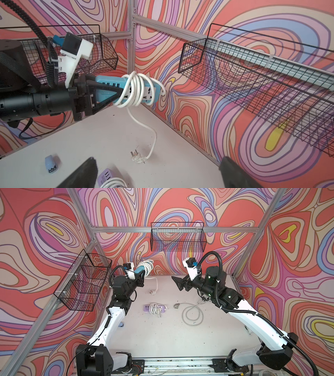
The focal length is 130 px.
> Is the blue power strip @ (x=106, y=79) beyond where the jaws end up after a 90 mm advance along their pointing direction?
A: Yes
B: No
A
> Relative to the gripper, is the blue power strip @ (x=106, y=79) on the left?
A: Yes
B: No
A
